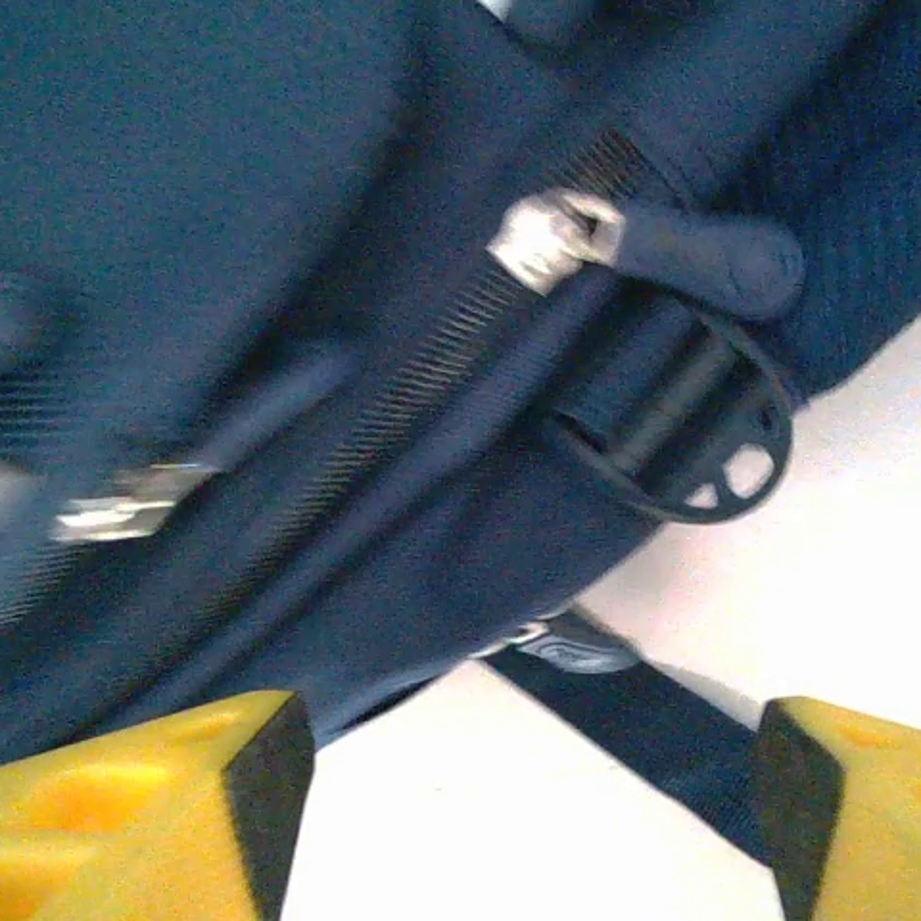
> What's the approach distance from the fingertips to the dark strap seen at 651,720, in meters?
That'd be 0.066 m.
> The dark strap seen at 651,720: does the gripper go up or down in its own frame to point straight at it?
It's down in the gripper's frame.
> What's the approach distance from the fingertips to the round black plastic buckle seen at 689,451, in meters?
That'd be 0.041 m.
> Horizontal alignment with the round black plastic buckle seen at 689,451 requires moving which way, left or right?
Going by the photo, right.
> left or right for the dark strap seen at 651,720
Hmm, right.
